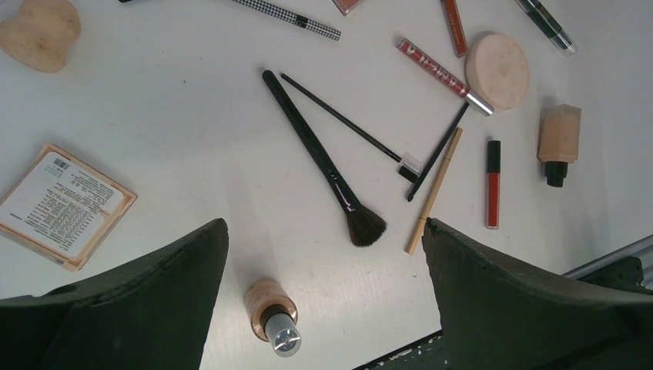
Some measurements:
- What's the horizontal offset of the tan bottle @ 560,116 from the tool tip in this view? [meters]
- Right 0.285 meters
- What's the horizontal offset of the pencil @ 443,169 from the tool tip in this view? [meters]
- Right 0.129 meters
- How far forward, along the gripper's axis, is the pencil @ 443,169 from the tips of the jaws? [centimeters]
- 16.5 centimeters
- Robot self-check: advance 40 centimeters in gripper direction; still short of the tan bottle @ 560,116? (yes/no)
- No
